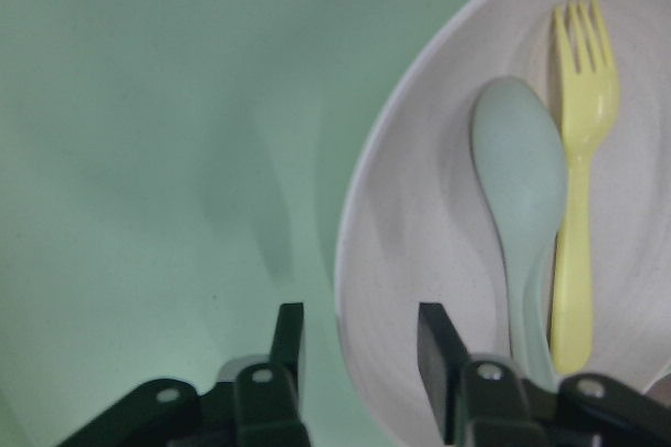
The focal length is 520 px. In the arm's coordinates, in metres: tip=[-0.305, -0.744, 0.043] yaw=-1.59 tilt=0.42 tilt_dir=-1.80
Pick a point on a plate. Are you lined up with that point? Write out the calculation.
Plate: pixel (419, 241)
Going straight down, the gripper lands at: (347, 319)
Gap right in the image ~ 0.036 m
Gap up in the image ~ 0.018 m
Image right, in the arm's axes = (cos(yaw), sin(yaw)) = (cos(-1.59), sin(-1.59)) = (-0.019, -1.000)
Image up, in the arm's axes = (-sin(yaw), cos(yaw)) = (1.000, -0.019)
Move = gap right * image right + gap up * image up = 0.036 * (-0.019, -1.000) + 0.018 * (1.000, -0.019) = (0.017, -0.036) m
Target = tip + move = (-0.305, -0.744) + (0.017, -0.036) = (-0.288, -0.780) m
Distance to move = sqrt(0.017**2 + (-0.036)**2) = 0.040 m
Lined up (within 0.02 m)? 0.040 >= 0.02, so no
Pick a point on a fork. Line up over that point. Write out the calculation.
Fork: pixel (584, 50)
Going straight down, the gripper lands at: (347, 319)
Gap right in the image ~ 0.089 m
Gap up in the image ~ 0.084 m
Image right, in the arm's axes = (cos(yaw), sin(yaw)) = (cos(-1.59), sin(-1.59)) = (-0.019, -1.000)
Image up, in the arm's axes = (-sin(yaw), cos(yaw)) = (1.000, -0.019)
Move = gap right * image right + gap up * image up = 0.089 * (-0.019, -1.000) + 0.084 * (1.000, -0.019) = (0.082, -0.091) m
Target = tip + move = (-0.305, -0.744) + (0.082, -0.091) = (-0.223, -0.835) m
Distance to move = sqrt(0.082**2 + (-0.091)**2) = 0.122 m
Lined up before moving (within 0.02 m)? 0.122 >= 0.02, so no
